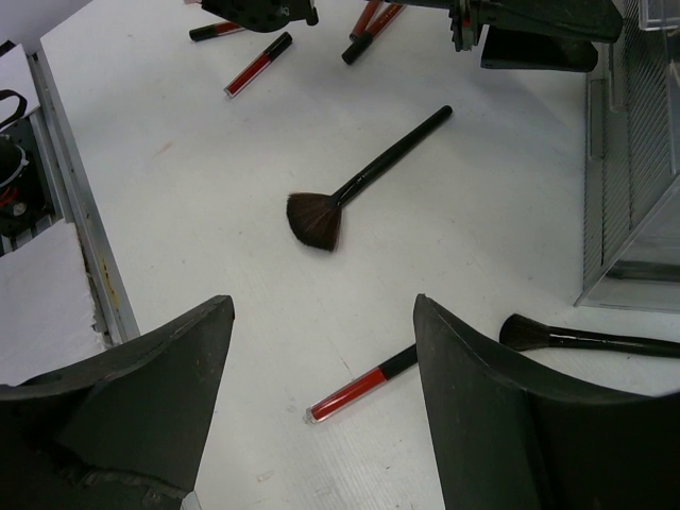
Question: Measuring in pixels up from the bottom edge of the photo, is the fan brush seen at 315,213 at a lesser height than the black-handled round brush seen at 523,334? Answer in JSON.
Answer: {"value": "no"}

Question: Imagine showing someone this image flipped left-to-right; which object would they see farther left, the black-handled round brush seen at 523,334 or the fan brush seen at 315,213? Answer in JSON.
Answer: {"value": "the black-handled round brush"}

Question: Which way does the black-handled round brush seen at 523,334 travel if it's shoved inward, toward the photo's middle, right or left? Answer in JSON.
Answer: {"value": "left"}

